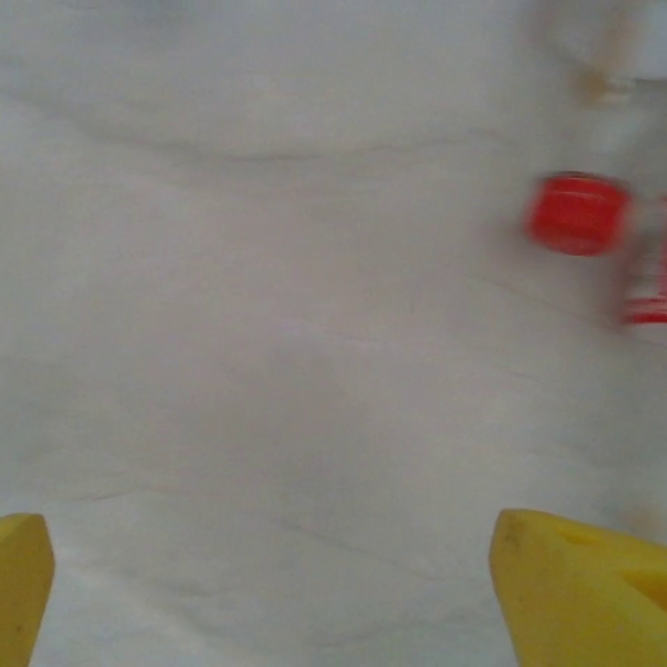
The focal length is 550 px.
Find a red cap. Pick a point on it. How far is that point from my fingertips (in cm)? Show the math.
Where the fingertips would meet: at (270, 541), depth ≈ 9.3 cm
Red cap: at (578, 211), depth ≈ 17.9 cm
Ahead = object depth - fingertip depth = 17.9 - 9.3 = 8.6 cm
Right of the fingertips ≈ 10.4 cm
Down from the fingertips ≈ -7.6 cm
Straight-line distance = sqrt(ahead^2 + right^2 + down^2) = sqrt(8.6^2 + 10.4^2 + (-7.6)^2) = 15.5 cm
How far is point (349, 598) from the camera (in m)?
0.217
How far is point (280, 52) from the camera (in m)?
0.231
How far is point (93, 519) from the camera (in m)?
0.226
